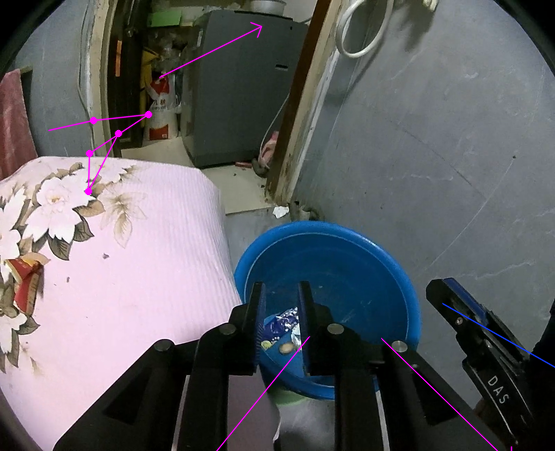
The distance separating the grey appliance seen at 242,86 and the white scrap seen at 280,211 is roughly 624 millimetres.
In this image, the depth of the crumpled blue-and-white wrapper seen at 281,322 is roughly 459 millimetres.
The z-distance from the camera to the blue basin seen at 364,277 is 356 millimetres.
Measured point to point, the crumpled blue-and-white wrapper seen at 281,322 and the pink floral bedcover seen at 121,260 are 391 millimetres apart.
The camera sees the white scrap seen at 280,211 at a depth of 955 millimetres.
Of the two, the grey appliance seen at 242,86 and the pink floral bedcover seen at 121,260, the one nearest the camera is the pink floral bedcover.
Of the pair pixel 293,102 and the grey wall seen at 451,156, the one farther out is pixel 293,102.
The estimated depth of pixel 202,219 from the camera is 211 millimetres.
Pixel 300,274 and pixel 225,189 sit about 731 millimetres from each other.
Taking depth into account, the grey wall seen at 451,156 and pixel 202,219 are 583 millimetres apart.
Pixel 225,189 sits 1005 millimetres from the camera.
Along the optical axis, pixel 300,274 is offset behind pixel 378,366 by 347 millimetres.
